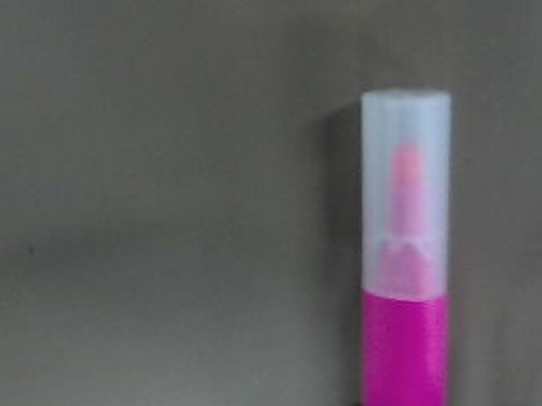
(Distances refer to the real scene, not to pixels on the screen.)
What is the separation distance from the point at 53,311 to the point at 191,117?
0.164ft

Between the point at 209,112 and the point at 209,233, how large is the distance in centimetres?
2.4

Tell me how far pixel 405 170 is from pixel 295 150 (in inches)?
1.08

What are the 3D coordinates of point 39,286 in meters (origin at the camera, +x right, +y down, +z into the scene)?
(-0.046, 0.017, 0.172)

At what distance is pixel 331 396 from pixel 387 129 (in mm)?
61

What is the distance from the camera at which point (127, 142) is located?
6.36 inches

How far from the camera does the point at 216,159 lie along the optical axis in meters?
0.160

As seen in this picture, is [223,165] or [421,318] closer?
[421,318]

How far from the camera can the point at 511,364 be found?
16.0cm

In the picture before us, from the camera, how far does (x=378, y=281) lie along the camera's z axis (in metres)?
0.142

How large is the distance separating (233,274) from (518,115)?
6.3 cm

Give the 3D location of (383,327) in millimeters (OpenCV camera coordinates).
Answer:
(20, 22, 142)

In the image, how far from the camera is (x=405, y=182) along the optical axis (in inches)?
5.39

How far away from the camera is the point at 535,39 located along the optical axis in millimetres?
145

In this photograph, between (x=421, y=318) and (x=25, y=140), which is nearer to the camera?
(x=421, y=318)

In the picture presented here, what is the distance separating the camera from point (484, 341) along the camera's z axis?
16.0cm

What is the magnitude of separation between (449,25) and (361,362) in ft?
0.226

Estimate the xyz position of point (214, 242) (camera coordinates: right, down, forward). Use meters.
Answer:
(-0.011, 0.008, 0.164)

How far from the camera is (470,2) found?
5.71 inches

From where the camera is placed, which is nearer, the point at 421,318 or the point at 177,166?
the point at 421,318

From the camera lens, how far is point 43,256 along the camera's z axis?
17.0cm
